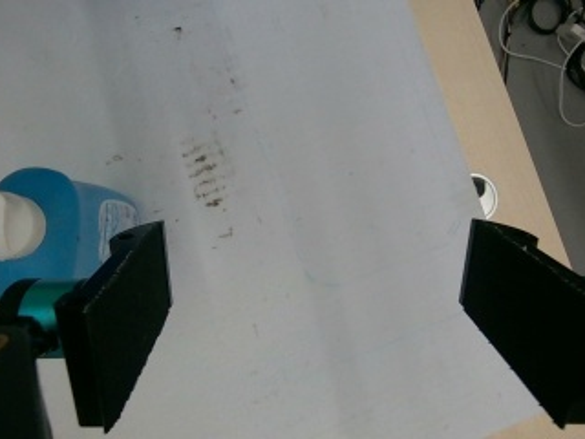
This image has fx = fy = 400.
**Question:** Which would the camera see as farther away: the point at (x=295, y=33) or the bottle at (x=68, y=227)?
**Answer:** The point at (x=295, y=33).

